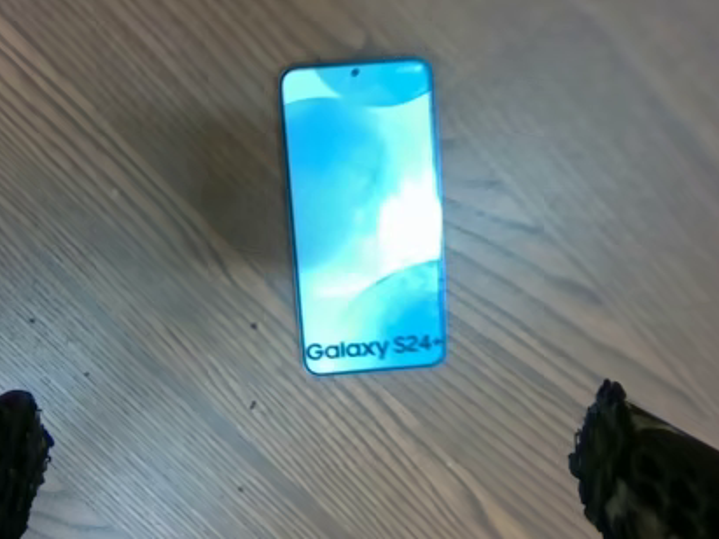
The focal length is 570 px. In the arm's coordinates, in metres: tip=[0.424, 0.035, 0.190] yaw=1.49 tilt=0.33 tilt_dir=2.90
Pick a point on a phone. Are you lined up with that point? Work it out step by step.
Phone: pixel (357, 104)
Spot straight below the gripper: (299, 239)
Gap right in the image ≈ 0.029 m
Gap up in the image ≈ 0.068 m
Image right, in the arm's axes = (cos(yaw), sin(yaw)) = (cos(1.49), sin(1.49)) = (0.081, 0.997)
Image up, in the arm's axes = (-sin(yaw), cos(yaw)) = (-0.997, 0.081)
Move = gap right × image right + gap up × image up = 0.029 × (0.081, 0.997) + 0.068 × (-0.997, 0.081) = (-0.065, 0.034) m
Target = tip + move = (0.424, 0.035) + (-0.065, 0.034) = (0.359, 0.069) m
Distance to move = √((-0.065)² + 0.034²) = 0.073 m
Lined up (within 0.02 m)? 0.073 ≥ 0.02, so no
